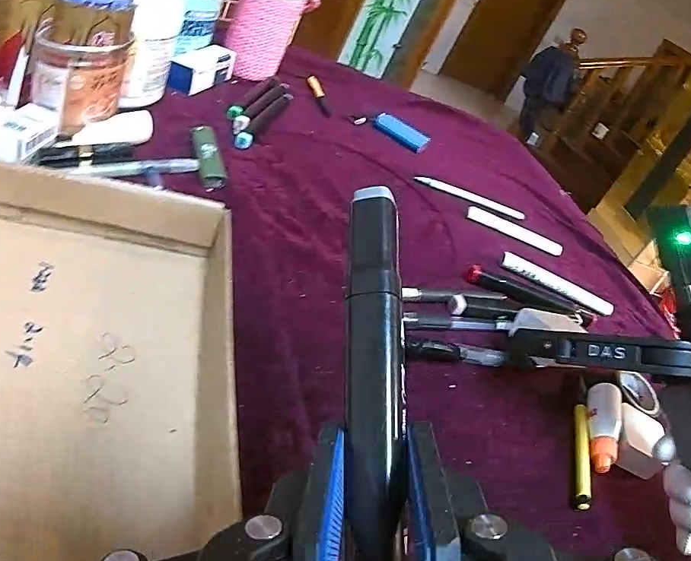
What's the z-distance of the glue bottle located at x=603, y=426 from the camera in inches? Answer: 11.0 inches
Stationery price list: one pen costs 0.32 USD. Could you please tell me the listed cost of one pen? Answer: 0.32 USD
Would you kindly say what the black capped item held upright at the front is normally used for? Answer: It is a marker, normally used for writing or drawing.
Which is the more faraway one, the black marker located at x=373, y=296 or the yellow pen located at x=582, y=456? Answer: The yellow pen
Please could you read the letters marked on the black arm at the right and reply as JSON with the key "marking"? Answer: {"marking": "DAS"}
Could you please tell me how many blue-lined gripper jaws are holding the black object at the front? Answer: Two blue-lined gripper jaws are holding it.
